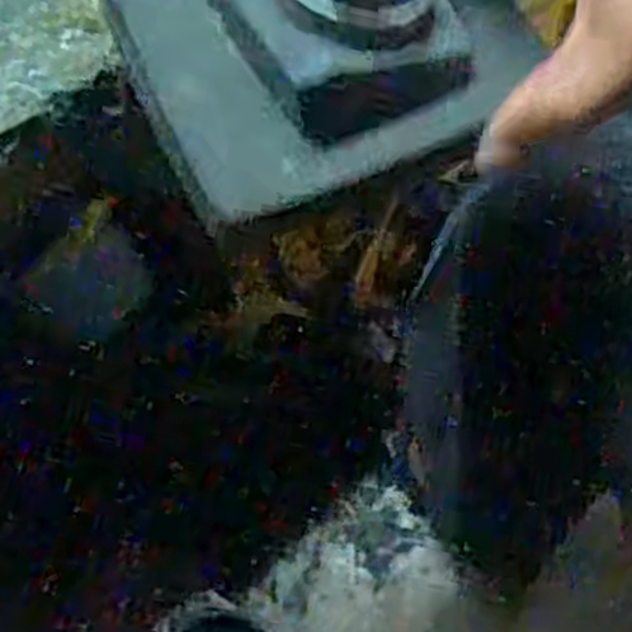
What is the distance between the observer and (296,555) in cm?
38.2

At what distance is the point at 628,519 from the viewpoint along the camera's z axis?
0.372 meters

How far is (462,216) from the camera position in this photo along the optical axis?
1.249 feet

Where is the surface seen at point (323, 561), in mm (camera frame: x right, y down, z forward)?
(4, 90, 379)

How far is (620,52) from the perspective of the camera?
280 millimetres

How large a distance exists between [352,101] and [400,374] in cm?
13.2

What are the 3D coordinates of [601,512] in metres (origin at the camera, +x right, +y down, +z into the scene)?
(0.108, 0.075, 0.374)

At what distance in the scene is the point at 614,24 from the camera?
0.278m

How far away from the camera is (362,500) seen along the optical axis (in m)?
0.385

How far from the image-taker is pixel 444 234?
15.17 inches

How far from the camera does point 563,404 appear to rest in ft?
1.254

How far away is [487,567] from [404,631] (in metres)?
0.037

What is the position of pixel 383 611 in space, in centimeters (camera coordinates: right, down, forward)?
(2.6, 10.7, 36.9)

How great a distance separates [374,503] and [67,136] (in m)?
0.185

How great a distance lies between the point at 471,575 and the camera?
37.2cm
